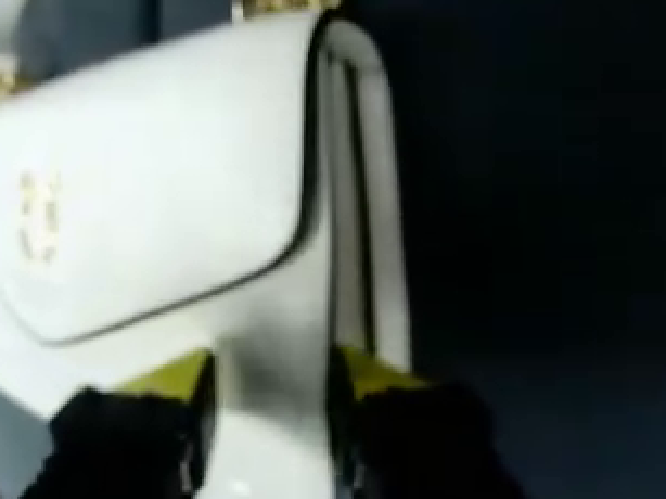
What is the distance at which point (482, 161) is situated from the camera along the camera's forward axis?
0.396 ft

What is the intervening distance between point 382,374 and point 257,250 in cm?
4.3

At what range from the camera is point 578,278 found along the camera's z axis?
0.382 feet

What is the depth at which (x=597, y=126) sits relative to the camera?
105 mm

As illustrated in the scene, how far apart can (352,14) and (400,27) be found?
0.02 m

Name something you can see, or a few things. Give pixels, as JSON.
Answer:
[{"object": "handbag", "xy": [144, 202]}]

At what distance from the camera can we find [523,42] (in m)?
0.11

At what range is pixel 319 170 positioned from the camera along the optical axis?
0.357 ft

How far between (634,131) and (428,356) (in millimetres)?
88

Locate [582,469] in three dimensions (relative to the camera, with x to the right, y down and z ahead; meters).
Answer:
(0.085, 0.076, 0.126)

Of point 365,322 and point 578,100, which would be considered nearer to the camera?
point 578,100

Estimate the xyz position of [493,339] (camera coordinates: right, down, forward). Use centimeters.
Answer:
(4.8, 2.8, 13.1)

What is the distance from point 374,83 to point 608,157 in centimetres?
6.9

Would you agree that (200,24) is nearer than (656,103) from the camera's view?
No

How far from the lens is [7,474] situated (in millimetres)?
409

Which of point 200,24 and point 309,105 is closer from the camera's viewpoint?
point 309,105

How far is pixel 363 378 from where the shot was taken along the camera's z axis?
0.333 feet

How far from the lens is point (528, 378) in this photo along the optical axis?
0.13 m
